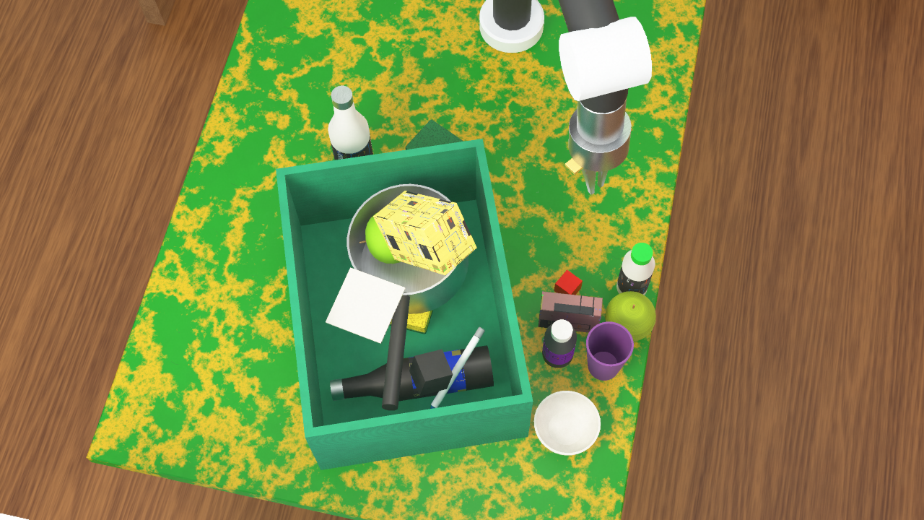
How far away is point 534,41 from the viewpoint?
6.452ft

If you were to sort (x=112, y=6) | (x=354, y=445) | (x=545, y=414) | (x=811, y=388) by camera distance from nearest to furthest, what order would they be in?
(x=354, y=445) < (x=545, y=414) < (x=811, y=388) < (x=112, y=6)

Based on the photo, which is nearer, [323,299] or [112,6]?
[323,299]

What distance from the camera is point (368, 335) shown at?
1641mm

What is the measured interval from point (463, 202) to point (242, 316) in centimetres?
38.2

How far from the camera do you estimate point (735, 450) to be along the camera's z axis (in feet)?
8.485

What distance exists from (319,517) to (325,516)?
0.046 feet

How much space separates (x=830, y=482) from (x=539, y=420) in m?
1.124

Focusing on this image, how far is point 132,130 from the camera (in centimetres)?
293.6

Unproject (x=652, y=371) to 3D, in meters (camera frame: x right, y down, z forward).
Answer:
(0.429, 0.250, 2.662)

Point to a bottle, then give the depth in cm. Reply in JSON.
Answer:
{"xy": [348, 127], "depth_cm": 172.3}

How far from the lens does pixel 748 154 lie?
288.5cm

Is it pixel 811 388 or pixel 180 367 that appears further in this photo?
pixel 811 388

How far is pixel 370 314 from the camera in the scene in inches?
65.00

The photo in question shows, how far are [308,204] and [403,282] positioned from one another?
0.610 ft

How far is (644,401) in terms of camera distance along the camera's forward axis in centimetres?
263.4

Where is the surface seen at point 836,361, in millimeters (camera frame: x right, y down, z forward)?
(841, 228, 2667)

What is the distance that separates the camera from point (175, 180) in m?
2.877
